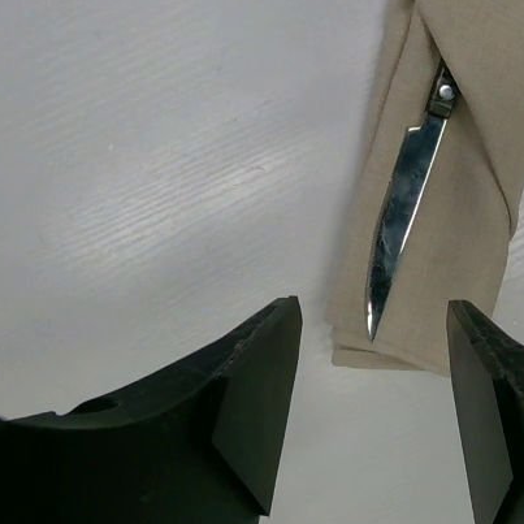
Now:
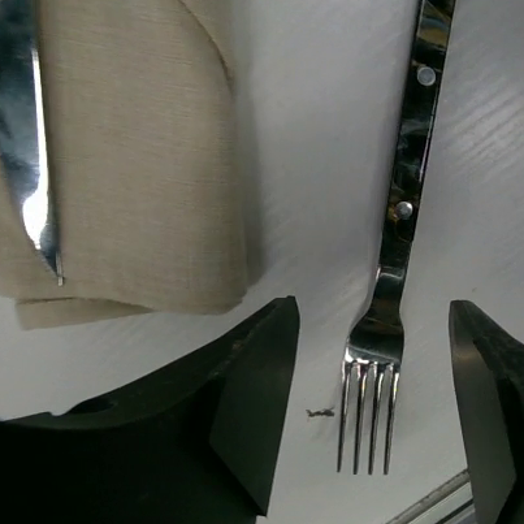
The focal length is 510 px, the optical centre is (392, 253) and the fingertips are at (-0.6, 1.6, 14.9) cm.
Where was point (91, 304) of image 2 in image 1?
[383, 358]
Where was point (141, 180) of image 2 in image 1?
[443, 290]
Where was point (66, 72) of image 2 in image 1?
[418, 221]
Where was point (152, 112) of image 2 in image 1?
[468, 256]
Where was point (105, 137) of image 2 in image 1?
[428, 261]
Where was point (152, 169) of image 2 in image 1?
[454, 286]
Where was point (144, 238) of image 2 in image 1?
[432, 324]
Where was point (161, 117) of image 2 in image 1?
[473, 260]
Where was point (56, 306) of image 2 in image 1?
[361, 355]
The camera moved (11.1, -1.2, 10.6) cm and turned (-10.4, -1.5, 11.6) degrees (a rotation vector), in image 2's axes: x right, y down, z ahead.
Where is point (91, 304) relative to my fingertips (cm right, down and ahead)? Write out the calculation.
Match in image 1: (383, 358)
Lens distortion: small
Without the rotation = (383, 358) rotated by (10.4, 1.5, -11.6) degrees = (408, 263)
Disparity in x = 408 - 91 = 317 px
Pixels from centre = 408 - 392 = 16 px
Depth = (focal length * move right - pixels from centre * move ahead) / disparity = (510 * 11.1 - 16 * 10.6) / 317 = (5661 - 169.6) / 317 = 5491.4 / 317 = 17.3 cm
Right of the camera = (x - centre x) * depth / focal length = (91 - 392) * 17.3 / 510 = -10.2 cm
Down from the camera = (y - centre y) * depth / focal length = (304 - 253) * 17.3 / 510 = 1.7 cm
From the fingertips = (right, down, depth) - fingertips = (-10.2, 1.7, 17.3) - (-0.6, 1.6, 14.9) = (-9.6, 0.1, 2.4) cm
Would the fingertips close on that exact spot? no
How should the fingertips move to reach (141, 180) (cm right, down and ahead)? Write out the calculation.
Match in image 1: (443, 290)
Lens distortion: small
Without the rotation = (443, 290) rotated by (10.4, 1.5, -11.6) degrees = (454, 185)
Disparity in x = 454 - 141 = 313 px
Pixels from centre = 454 - 392 = 62 px
Depth = (focal length * move right - pixels from centre * move ahead) / disparity = (510 * 11.1 - 62 * 10.6) / 313 = (5661 - 657.2) / 313 = 5003.8 / 313 = 16.0 cm
Right of the camera = (x - centre x) * depth / focal length = (141 - 392) * 16.0 / 510 = -7.9 cm
Down from the camera = (y - centre y) * depth / focal length = (180 - 253) * 16.0 / 510 = -2.3 cm
From the fingertips = (right, down, depth) - fingertips = (-7.9, -2.3, 16.0) - (-0.6, 1.6, 14.9) = (-7.3, -3.9, 1.1) cm
Would the fingertips close on that exact spot? no
